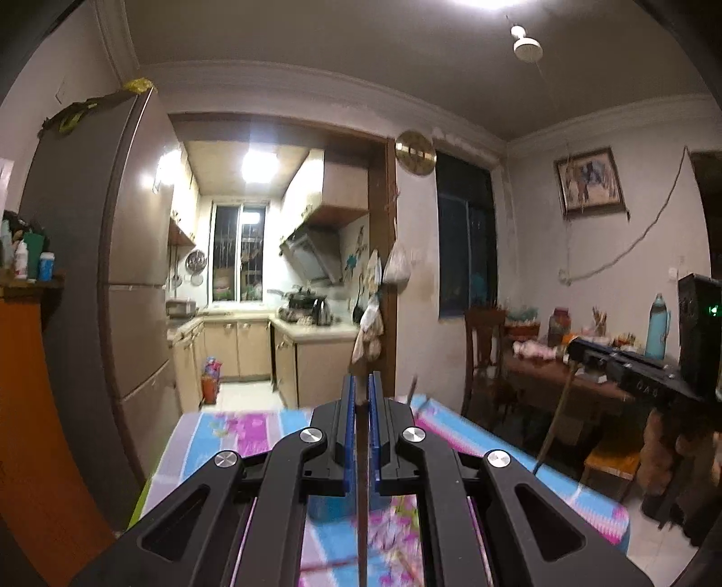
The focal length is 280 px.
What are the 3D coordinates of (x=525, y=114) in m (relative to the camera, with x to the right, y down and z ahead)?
(1.363, -1.592, 1.573)

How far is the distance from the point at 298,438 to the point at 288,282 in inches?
141.21

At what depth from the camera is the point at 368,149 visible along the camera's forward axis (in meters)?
1.733

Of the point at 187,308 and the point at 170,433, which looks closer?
the point at 170,433

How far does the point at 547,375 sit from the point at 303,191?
2290 mm

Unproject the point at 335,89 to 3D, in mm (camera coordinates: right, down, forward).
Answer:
(-164, -1455, 1431)

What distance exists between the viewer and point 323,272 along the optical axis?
258.0 cm

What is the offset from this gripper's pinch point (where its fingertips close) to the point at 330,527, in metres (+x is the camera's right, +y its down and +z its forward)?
(-0.045, 0.302, 0.196)

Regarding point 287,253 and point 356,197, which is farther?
point 287,253

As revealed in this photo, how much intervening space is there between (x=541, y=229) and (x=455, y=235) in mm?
853

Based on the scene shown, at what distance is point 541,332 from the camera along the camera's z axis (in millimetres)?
2035

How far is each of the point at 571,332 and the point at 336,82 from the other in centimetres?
254.4

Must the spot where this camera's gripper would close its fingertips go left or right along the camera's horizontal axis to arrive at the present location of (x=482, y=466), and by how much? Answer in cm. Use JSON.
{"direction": "right", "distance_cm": 3.4}

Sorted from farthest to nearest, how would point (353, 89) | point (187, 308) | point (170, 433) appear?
point (187, 308) > point (353, 89) > point (170, 433)

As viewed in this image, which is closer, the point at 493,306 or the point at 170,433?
the point at 170,433

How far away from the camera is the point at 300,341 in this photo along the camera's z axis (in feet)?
5.791

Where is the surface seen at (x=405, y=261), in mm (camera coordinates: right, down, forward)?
(283, -284, 1692)

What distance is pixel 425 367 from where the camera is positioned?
6.093ft

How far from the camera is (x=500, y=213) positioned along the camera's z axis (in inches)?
89.65

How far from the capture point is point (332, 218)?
7.122 ft

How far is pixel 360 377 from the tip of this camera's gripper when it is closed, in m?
1.884

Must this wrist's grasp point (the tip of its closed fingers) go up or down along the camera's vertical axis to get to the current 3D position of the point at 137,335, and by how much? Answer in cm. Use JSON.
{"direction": "down", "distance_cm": 6.3}

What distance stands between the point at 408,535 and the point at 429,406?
527 millimetres

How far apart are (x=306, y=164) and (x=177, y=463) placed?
2.405 meters

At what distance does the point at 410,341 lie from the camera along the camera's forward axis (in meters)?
1.788

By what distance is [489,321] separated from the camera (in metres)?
2.043

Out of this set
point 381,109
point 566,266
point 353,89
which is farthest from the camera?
point 566,266
